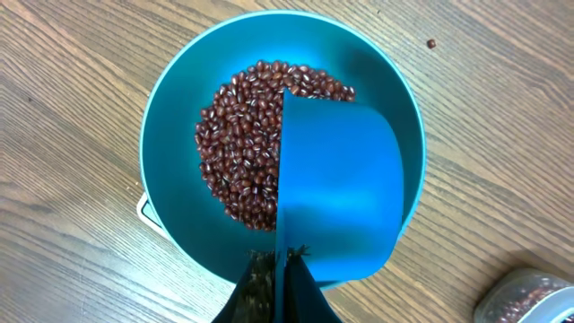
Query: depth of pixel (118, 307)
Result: It's 12.1 inches away.
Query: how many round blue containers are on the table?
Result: there is one round blue container.
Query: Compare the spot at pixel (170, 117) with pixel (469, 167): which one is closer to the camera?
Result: The spot at pixel (170, 117), I think.
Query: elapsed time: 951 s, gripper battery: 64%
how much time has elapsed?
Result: 951 s have elapsed.
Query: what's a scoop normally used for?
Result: it's normally used for picking up and moving loose stuff like beans or grains.
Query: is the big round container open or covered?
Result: open at the top
